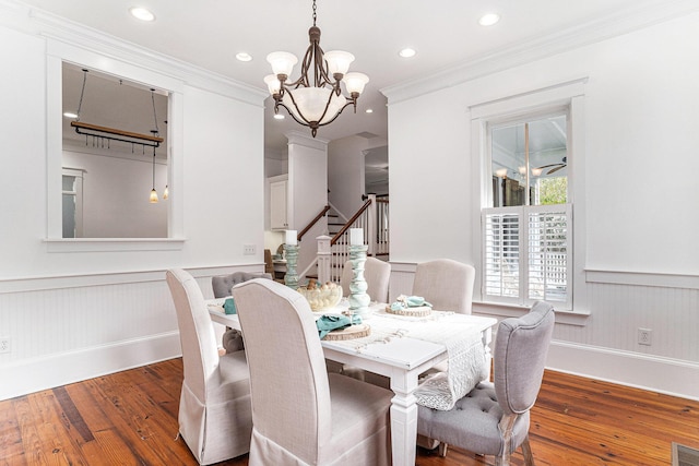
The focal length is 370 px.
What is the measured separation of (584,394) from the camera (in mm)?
2750

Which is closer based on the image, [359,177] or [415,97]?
[415,97]

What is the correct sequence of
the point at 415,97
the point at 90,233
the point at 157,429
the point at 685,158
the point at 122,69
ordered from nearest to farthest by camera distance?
the point at 157,429 → the point at 685,158 → the point at 122,69 → the point at 415,97 → the point at 90,233

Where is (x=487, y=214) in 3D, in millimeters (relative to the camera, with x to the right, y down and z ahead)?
(1361, -183, 3652)

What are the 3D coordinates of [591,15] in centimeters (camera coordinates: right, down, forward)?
(190, -171, 292)

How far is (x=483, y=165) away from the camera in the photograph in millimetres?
3691

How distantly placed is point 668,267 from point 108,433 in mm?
3970

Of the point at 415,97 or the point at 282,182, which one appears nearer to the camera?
the point at 415,97

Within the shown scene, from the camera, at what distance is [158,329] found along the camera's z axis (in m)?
3.62

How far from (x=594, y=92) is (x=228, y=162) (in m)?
3.58

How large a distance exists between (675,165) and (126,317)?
468 cm

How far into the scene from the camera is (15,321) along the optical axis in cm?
283

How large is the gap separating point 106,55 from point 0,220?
1.64 metres

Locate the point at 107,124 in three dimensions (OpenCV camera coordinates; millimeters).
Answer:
(-3765, -1683, 5770)

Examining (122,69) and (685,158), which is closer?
(685,158)

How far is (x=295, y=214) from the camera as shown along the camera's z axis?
6.45m

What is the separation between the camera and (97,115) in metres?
5.29

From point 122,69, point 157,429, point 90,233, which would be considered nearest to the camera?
point 157,429

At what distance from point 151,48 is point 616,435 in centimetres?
466

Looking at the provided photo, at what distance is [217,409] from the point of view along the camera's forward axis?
186 centimetres

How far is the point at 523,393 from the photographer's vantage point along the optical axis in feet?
4.66

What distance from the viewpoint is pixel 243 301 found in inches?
58.9

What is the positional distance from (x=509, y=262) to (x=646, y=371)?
127cm
